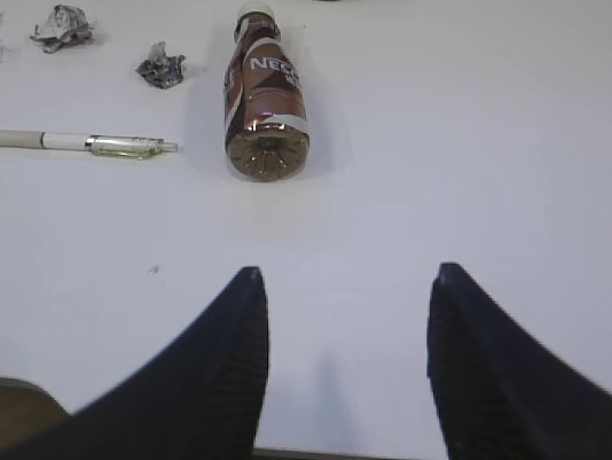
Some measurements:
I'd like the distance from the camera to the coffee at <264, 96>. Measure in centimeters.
37.8 cm
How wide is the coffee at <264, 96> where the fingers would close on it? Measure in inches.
2.1 in
